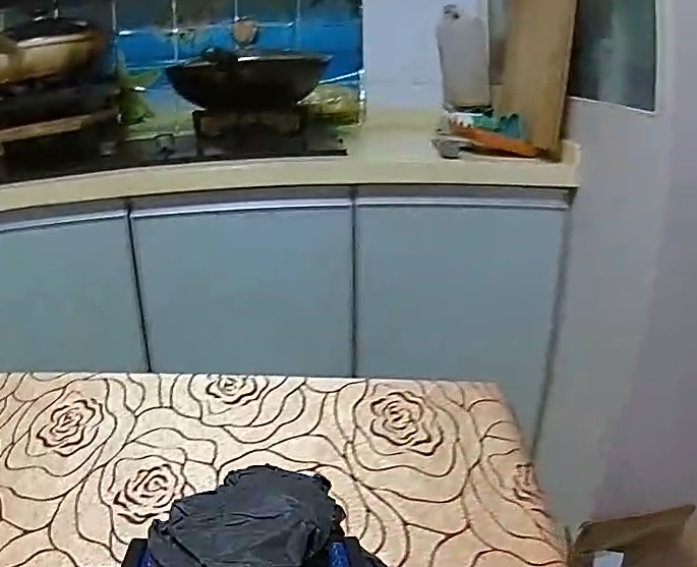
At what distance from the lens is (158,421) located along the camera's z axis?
1.520 feet

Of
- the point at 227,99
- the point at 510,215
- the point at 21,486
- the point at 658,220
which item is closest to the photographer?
the point at 21,486

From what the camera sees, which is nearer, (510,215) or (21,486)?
(21,486)

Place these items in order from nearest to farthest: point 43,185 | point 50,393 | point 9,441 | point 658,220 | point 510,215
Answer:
point 9,441, point 50,393, point 658,220, point 43,185, point 510,215

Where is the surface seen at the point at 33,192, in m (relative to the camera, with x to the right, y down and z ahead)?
(-0.511, -0.169, 0.943)

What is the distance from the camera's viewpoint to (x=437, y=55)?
148.1 centimetres

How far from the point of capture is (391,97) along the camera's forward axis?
4.944 feet

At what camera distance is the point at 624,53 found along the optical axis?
84.8cm

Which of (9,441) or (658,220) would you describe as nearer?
(9,441)

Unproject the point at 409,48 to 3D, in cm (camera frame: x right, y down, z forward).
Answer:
(16.4, -58.2, 147.1)

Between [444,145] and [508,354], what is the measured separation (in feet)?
1.315

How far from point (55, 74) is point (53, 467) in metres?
0.940

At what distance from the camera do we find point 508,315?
3.637ft

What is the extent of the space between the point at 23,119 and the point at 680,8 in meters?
1.083

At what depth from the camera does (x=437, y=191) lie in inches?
40.35

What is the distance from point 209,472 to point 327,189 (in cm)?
66.9

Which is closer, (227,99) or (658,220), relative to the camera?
(658,220)

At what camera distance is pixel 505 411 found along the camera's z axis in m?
0.484

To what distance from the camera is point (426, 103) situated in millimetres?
1522

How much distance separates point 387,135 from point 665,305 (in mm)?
677

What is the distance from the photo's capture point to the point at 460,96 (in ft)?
4.756

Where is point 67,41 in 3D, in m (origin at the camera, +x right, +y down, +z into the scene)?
(-0.507, -0.488, 1.056)

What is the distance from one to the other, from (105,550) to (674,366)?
841 mm
